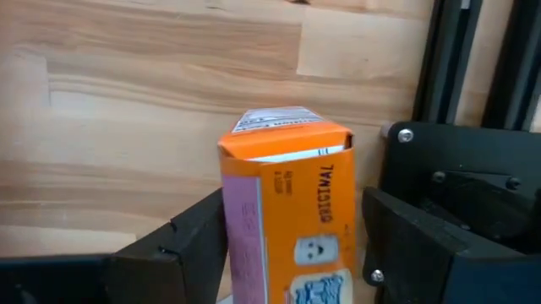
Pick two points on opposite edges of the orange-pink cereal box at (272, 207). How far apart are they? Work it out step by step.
True size ~ 4.0 cm
Edges: (224, 210), (356, 203)
Apparent size = sqrt((356 - 224)**2 + (210 - 203)**2) = 132 px
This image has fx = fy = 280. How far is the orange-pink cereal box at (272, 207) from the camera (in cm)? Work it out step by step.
Distance from the camera = focal length * true size / apparent size = 280 * 4.0 / 132 = 8.5 cm
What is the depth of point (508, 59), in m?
0.191
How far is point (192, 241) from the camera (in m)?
0.065
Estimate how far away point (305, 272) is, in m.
0.081
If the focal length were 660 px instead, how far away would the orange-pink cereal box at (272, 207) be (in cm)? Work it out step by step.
Distance from the camera = focal length * true size / apparent size = 660 * 4.0 / 132 = 20.0 cm
